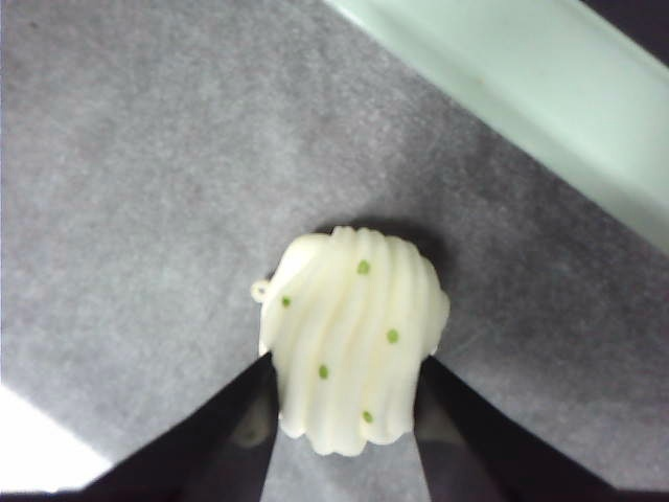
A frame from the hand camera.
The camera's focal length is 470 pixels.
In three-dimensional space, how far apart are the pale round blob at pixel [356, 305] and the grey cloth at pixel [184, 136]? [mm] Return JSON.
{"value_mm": 71}
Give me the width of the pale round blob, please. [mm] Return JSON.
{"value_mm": 44}
